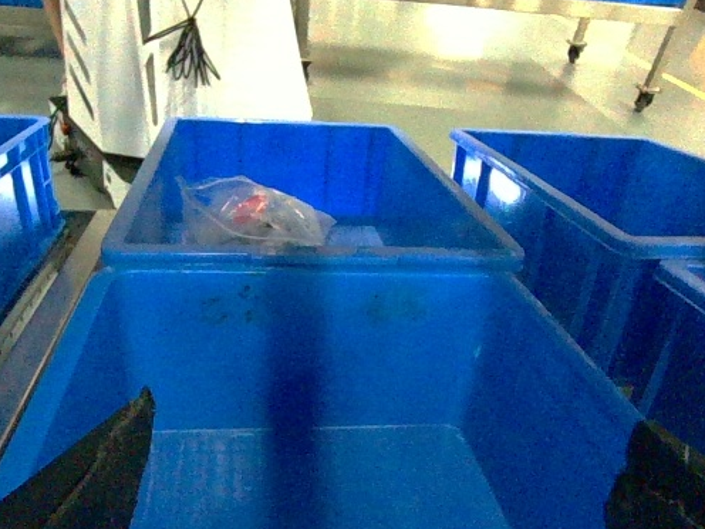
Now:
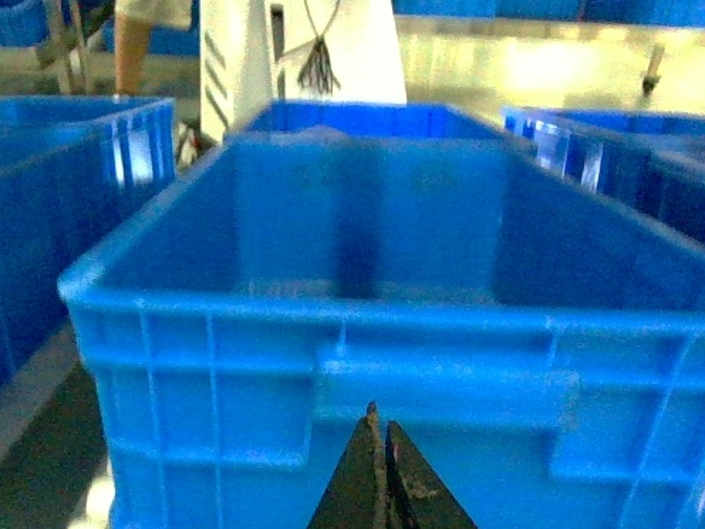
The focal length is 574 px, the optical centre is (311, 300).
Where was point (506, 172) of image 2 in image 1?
[488, 298]
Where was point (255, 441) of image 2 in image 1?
out of view
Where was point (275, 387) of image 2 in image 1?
out of view
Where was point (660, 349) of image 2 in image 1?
out of view
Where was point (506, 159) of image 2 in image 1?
[488, 283]
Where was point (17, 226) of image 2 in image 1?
out of view
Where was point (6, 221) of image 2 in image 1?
out of view
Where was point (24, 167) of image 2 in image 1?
out of view
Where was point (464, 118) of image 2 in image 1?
[413, 160]
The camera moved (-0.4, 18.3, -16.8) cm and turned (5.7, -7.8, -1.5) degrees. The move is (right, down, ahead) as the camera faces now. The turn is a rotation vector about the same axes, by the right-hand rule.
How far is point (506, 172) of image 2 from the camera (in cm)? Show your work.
Same point in image 1: (488, 298)
Lens distortion: small
Corrected for the turn = (488, 298) rotated by (-5.7, 7.8, 1.5) degrees = (578, 363)
Parallax in y = 363 − 172 = 191 px
Pixels from centre = 363 − 300 = 63 px
Depth = (focal length × move down − pixels from centre × move ahead) / parallax = (574 × 18.3 − 63 × (-16.8)) / 191 = (10504.2 − (-1058.4)) / 191 = 11562.6 / 191 = 60.5 cm
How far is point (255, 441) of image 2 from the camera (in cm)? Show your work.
Same point in image 1: out of view, so can't triangulate
Depth by eye ≈ 25.6 cm
